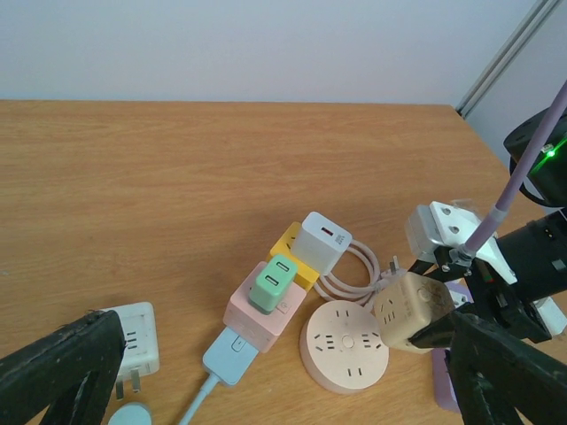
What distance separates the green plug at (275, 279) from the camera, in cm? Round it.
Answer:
31 cm
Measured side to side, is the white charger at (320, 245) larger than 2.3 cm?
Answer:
yep
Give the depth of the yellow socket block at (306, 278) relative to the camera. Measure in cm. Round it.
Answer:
37 cm
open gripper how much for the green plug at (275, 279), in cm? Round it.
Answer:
3 cm
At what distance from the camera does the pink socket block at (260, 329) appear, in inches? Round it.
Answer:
13 in
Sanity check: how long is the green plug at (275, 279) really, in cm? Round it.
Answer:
5 cm
